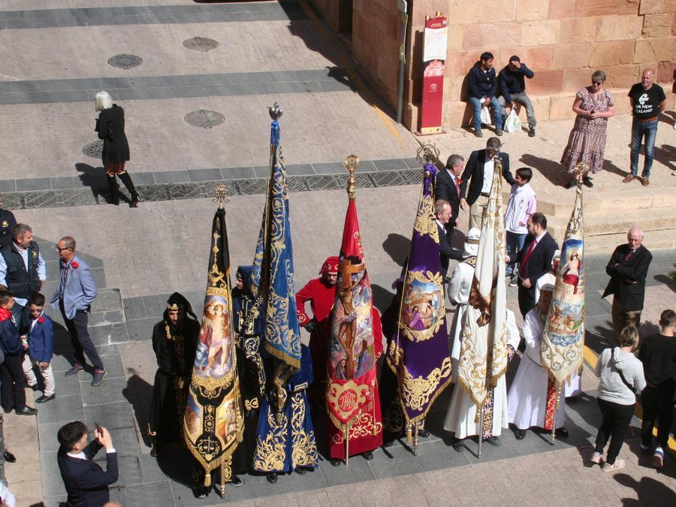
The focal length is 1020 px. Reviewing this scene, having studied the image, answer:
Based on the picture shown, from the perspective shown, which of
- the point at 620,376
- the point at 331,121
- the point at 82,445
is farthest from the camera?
the point at 331,121

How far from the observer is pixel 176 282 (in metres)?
12.8

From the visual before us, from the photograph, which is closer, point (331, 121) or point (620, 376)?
point (620, 376)

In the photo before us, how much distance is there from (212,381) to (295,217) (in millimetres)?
6026

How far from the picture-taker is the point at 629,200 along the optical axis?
49.8 ft

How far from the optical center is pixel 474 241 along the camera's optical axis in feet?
34.8

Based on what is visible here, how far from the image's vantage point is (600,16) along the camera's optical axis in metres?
17.6

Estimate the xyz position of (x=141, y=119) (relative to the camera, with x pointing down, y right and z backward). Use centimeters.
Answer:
(-225, -329, -1711)

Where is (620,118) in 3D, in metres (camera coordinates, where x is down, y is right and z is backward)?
(-2.41, 5.04, -18.21)

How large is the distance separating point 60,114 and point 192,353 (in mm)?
9311

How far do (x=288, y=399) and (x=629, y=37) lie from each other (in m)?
11.5

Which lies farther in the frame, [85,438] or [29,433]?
[29,433]

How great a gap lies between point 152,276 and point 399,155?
5.38 m

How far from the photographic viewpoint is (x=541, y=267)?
445 inches

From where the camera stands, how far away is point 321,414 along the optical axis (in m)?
10.5

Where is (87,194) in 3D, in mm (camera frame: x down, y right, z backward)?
(-847, -3620, -14747)

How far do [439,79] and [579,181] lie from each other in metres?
7.69

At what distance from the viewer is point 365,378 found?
931 centimetres

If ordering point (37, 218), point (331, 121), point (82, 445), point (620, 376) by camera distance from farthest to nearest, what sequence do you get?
1. point (331, 121)
2. point (37, 218)
3. point (620, 376)
4. point (82, 445)

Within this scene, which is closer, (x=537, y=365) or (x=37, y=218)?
(x=537, y=365)

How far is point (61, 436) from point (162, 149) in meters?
9.08

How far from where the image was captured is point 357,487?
955 centimetres

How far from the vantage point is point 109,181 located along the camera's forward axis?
47.2 feet
